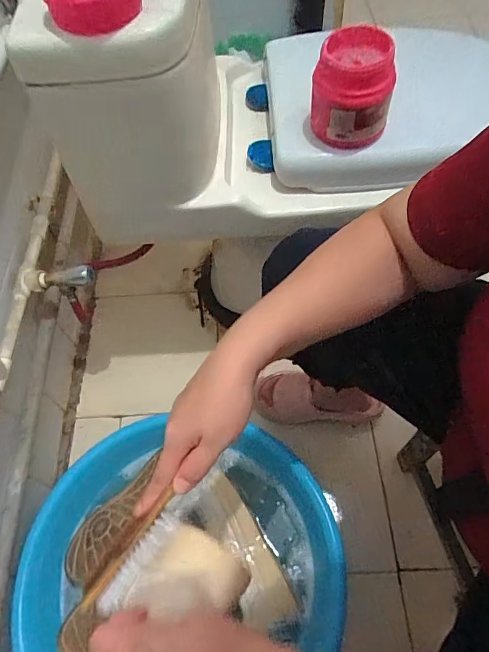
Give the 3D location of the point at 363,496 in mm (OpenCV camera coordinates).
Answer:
(222, 317, 810)

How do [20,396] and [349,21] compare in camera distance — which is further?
[349,21]

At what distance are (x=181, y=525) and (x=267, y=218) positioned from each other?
0.426 m

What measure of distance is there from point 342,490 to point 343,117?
63.5 cm

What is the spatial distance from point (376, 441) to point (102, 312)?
0.674 m

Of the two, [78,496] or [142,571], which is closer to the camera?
[142,571]

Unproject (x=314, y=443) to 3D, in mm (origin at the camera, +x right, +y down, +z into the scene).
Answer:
(136, 229, 845)

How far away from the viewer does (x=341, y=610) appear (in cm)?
58.3

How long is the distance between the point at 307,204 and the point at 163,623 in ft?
1.723

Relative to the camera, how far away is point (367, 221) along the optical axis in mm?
402

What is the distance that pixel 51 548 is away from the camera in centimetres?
67.0

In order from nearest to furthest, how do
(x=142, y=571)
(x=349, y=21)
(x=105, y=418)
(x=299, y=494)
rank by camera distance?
(x=142, y=571) → (x=299, y=494) → (x=105, y=418) → (x=349, y=21)

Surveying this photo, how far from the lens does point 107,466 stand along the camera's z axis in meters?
0.729

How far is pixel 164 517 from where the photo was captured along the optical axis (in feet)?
1.166

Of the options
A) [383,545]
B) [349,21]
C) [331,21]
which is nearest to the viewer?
[383,545]

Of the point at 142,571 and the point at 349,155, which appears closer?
the point at 142,571

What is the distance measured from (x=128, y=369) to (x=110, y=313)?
6.75 inches

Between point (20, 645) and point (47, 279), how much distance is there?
0.526m

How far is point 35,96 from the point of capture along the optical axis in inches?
18.53

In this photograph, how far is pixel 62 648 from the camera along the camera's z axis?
0.594 metres

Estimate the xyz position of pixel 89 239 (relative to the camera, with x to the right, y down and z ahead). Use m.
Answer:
(-0.373, -0.207, 1.043)

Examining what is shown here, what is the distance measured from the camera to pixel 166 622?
0.955 ft

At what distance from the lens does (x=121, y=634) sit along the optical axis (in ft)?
0.916
